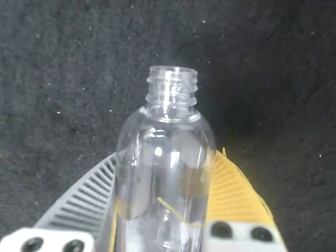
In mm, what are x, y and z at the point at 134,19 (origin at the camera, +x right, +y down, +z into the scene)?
(-13, -48, 112)

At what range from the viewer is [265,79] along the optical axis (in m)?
0.12

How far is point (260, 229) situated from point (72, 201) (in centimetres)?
6.7

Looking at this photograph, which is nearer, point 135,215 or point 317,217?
point 135,215

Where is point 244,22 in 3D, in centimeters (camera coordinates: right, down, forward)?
(3.9, -4.7, 11.3)

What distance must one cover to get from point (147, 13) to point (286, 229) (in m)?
0.17

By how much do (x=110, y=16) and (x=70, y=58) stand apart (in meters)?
0.03

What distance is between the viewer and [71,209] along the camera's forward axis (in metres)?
0.09

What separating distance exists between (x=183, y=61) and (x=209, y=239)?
0.08 meters

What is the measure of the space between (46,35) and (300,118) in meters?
0.14

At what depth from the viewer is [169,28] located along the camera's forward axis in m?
0.11

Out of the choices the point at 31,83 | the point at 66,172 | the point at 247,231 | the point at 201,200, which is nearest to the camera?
the point at 247,231

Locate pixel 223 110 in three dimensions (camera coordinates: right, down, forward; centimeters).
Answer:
(3.4, -0.7, 13.3)

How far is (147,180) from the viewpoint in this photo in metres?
0.10

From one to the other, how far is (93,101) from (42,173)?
6.1 centimetres

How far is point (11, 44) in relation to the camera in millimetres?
115

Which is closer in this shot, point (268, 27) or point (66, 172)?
point (268, 27)

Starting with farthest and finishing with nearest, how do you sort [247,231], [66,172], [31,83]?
[66,172] → [31,83] → [247,231]

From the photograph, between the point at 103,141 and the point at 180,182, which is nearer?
the point at 180,182

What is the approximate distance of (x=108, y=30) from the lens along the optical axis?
114 millimetres

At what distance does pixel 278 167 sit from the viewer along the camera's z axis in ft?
0.49

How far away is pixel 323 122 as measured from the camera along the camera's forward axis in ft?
0.45

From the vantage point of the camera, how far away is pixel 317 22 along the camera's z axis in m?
0.11
